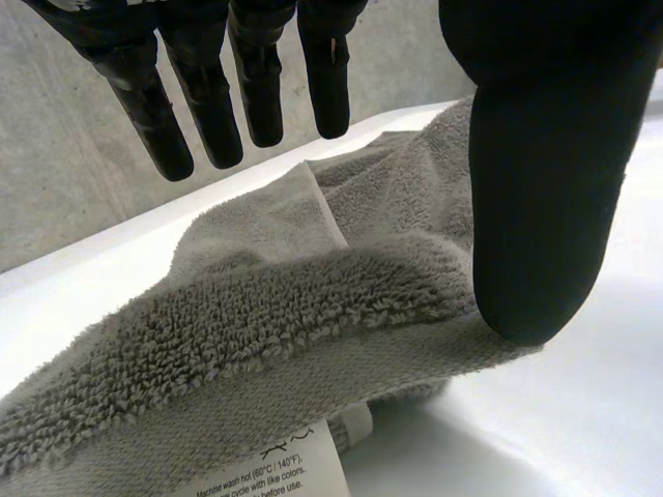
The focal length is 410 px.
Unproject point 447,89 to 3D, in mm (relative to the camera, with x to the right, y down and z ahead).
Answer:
(331, -471, 1172)

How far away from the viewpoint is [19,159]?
0.556 m

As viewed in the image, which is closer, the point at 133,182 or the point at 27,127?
the point at 27,127

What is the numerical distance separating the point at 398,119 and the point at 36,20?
0.582m

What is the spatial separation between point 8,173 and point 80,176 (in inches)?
3.33

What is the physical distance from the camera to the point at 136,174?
657 mm

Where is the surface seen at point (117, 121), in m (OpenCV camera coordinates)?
(-0.335, -0.203, 0.628)

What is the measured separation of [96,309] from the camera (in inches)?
14.91

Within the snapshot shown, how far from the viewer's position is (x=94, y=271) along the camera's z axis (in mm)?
475

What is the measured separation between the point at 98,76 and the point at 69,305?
386 millimetres

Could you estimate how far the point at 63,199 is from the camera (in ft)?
1.954

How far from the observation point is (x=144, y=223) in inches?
24.22

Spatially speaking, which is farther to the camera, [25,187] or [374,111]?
[374,111]

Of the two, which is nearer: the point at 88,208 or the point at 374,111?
the point at 88,208

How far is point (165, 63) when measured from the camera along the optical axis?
2.165 feet

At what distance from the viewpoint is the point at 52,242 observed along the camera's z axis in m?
0.593

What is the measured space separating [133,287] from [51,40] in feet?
1.352

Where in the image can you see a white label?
[275,470]
